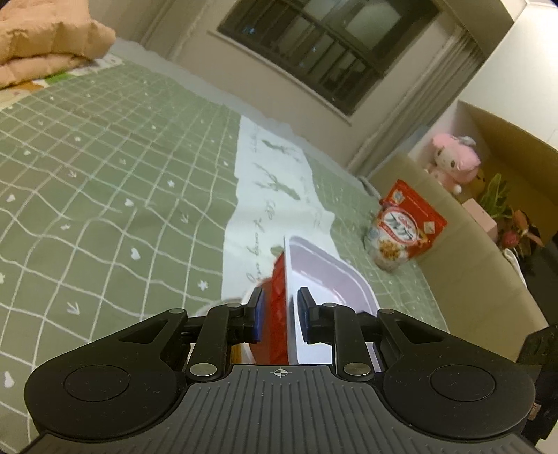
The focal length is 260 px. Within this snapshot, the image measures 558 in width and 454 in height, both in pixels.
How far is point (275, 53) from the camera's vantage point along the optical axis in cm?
180.1

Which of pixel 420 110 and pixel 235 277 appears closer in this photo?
pixel 235 277

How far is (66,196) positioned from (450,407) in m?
0.40

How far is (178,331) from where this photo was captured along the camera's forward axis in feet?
0.26

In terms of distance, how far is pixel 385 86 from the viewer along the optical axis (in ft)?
6.24

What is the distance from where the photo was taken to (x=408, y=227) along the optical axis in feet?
2.42

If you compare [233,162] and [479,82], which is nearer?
[233,162]

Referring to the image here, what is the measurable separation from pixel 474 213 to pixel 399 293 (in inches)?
22.47

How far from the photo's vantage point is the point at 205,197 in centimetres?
41.1

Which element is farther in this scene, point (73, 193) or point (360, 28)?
point (360, 28)

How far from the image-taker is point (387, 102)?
1.97 meters

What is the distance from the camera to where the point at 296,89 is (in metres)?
1.94

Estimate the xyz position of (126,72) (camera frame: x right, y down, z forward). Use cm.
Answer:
(-50.6, -52.5, 64.0)

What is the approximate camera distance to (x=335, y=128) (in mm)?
2143

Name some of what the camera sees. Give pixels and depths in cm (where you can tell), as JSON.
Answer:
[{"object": "green checked bedspread", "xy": [104, 182], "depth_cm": 32.0}, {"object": "beige headboard", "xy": [464, 279], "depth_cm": 76.5}, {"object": "white bowl", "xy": [210, 305]}]

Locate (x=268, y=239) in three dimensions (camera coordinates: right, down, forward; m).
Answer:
(-0.021, 0.015, 0.486)

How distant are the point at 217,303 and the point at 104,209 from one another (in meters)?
0.20

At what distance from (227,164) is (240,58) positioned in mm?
1672
